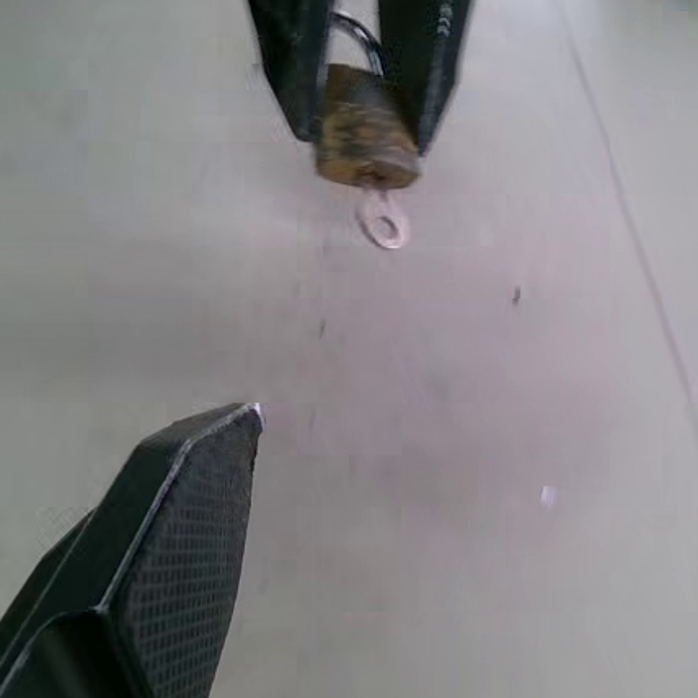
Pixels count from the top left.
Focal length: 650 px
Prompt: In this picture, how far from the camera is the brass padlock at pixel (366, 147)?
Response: Its depth is about 12.9 cm.

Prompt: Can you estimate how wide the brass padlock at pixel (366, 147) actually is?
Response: Looks like 1.9 cm.

